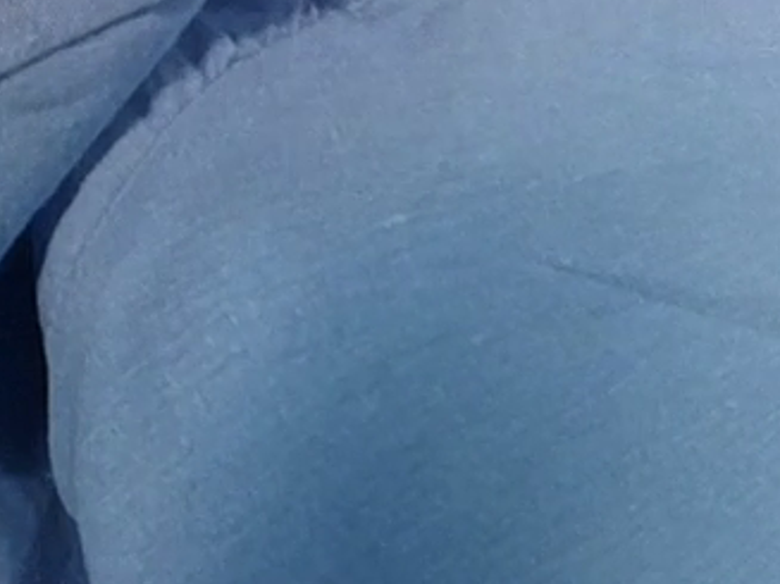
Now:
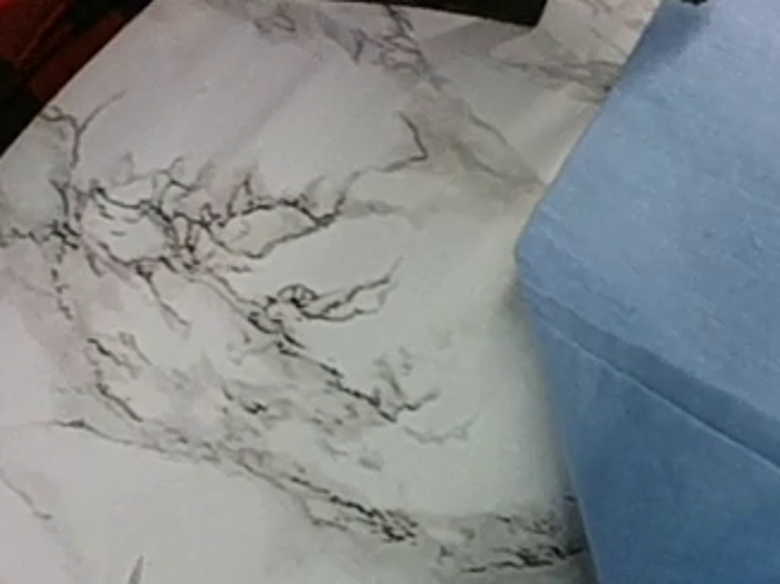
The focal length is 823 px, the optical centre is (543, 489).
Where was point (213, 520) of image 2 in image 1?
out of view
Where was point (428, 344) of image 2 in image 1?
out of view
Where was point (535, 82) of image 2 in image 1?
out of view
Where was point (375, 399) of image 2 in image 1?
out of view
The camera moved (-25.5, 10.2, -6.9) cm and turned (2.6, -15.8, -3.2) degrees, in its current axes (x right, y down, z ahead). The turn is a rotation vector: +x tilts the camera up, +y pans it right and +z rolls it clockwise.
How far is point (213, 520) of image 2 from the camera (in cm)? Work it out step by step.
Same point in image 1: out of view, so can't triangulate
Depth by eye ≈ 17.8 cm
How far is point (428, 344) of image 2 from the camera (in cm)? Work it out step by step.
Same point in image 1: out of view, so can't triangulate
Depth by eye ≈ 18.4 cm
